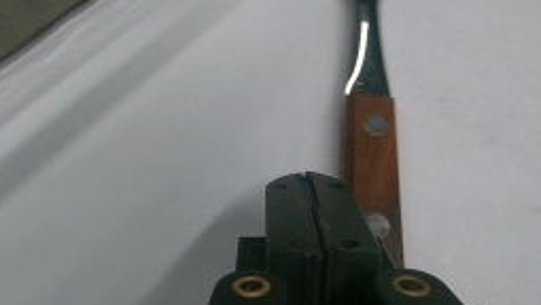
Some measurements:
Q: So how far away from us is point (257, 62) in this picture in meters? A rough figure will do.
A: Looks like 0.13 m.
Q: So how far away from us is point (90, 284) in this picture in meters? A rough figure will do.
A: Looks like 0.10 m.
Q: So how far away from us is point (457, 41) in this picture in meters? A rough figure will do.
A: Looks like 0.14 m.
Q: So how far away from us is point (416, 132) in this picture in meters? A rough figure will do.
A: Looks like 0.13 m.
